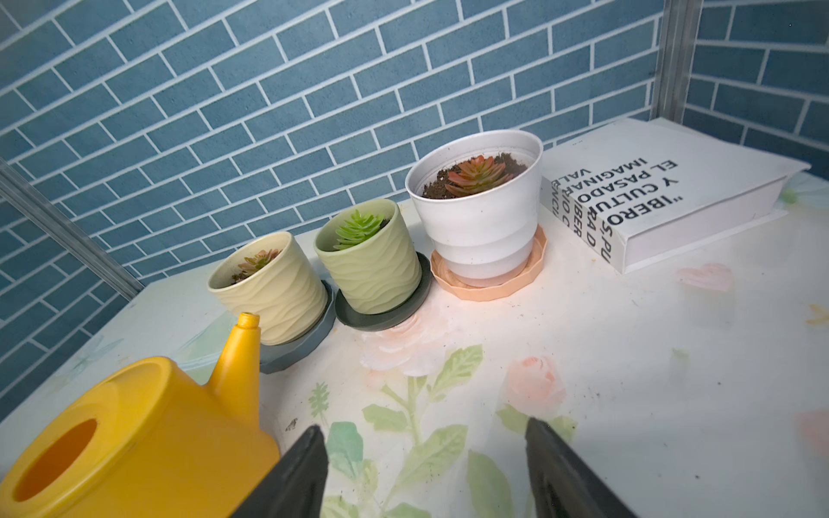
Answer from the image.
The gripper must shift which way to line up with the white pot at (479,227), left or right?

right

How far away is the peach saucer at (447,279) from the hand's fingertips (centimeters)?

26.6

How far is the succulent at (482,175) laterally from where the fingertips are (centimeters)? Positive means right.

6.0

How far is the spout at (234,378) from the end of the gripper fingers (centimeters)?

20.2

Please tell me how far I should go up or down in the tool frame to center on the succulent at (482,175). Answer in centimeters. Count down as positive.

-3.6

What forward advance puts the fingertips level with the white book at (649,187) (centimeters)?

24.6

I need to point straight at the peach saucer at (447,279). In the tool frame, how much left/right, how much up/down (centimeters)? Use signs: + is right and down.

(3.3, 8.2)

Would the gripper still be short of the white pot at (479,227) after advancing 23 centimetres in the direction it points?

No

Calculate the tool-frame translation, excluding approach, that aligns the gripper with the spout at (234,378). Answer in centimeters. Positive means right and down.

(-14.7, 8.8)

